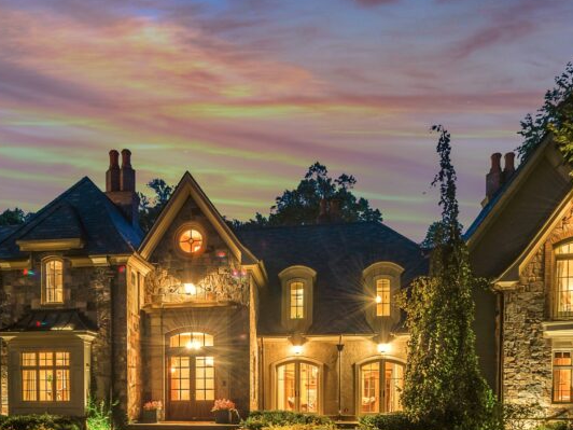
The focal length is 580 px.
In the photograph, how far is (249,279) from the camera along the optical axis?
21.5 meters

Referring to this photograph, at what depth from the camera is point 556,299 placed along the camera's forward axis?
65.0 feet

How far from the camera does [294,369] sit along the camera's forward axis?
2270 centimetres

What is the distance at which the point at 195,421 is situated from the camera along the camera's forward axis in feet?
66.5

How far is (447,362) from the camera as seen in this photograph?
17351 mm

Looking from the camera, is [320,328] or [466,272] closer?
[466,272]

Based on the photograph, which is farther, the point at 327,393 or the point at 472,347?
the point at 327,393

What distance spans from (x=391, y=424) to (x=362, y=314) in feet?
19.1

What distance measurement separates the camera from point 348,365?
2228 cm

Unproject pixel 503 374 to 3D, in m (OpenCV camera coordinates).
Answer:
(6.78, 5.13, 19.57)

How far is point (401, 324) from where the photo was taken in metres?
22.5

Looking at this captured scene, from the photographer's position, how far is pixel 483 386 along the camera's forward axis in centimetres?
1750

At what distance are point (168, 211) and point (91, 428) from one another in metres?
8.10

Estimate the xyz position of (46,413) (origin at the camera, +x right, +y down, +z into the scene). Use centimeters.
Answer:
(-806, 668, 1843)

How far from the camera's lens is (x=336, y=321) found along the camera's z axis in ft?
74.7

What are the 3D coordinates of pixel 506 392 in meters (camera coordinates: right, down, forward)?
(6.85, 5.69, 19.47)

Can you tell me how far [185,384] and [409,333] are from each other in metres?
8.12

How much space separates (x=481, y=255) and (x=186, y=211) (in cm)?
1044

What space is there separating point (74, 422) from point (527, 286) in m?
15.2

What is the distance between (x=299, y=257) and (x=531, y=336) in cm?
945

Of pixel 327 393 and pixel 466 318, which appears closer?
pixel 466 318
